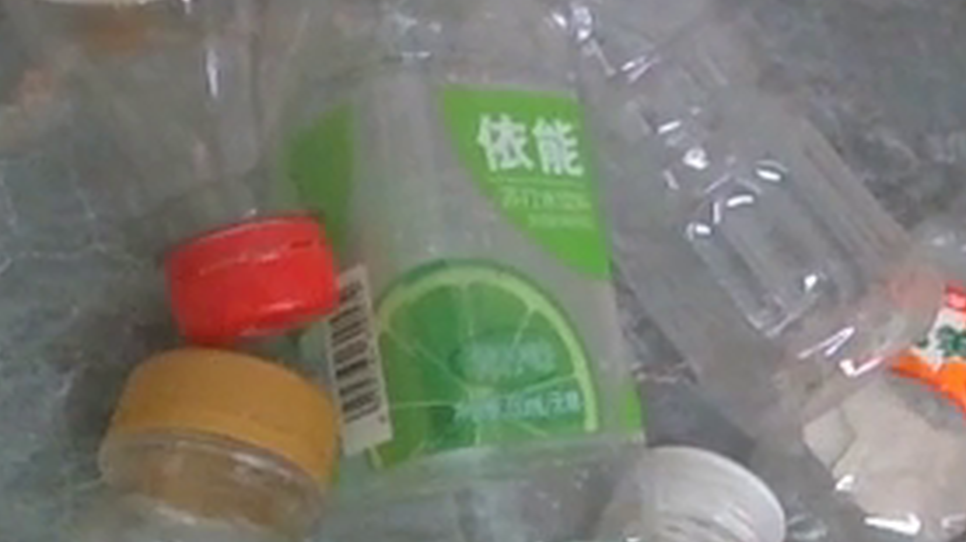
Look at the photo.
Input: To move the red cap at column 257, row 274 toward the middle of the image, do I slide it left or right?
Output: Right
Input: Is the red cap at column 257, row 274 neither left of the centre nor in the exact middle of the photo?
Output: No
